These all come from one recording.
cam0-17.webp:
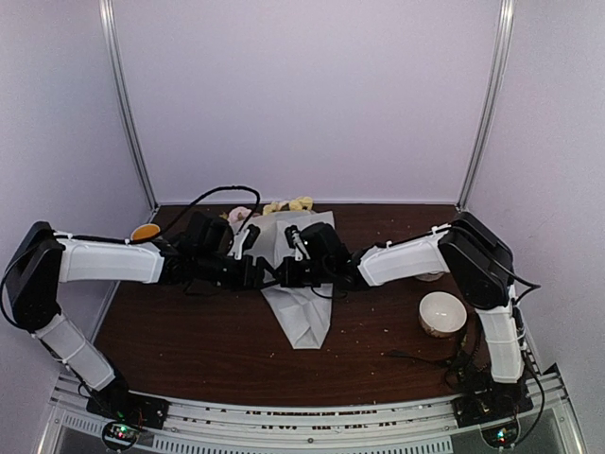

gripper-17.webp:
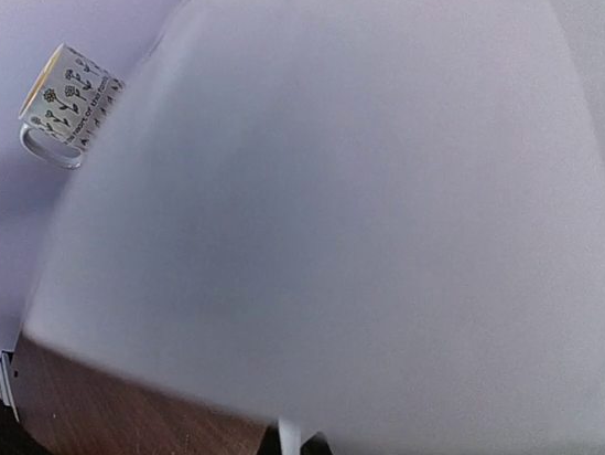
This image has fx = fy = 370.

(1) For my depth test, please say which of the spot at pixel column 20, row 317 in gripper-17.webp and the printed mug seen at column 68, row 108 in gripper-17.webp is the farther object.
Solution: The spot at pixel column 20, row 317 in gripper-17.webp
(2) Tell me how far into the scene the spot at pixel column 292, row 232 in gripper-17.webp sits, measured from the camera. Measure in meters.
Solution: Roughly 0.21 m
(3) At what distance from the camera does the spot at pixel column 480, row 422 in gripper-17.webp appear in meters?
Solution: Roughly 0.12 m
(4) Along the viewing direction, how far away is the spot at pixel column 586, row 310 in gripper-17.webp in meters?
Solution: Roughly 0.12 m
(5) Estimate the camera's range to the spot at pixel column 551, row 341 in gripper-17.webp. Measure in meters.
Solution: Roughly 0.12 m
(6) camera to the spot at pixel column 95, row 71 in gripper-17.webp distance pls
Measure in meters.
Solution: Roughly 0.30 m
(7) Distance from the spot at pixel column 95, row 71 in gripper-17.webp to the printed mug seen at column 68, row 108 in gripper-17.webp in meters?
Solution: Roughly 0.05 m
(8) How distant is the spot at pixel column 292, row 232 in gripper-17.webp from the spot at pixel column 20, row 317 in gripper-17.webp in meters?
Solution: Roughly 0.52 m
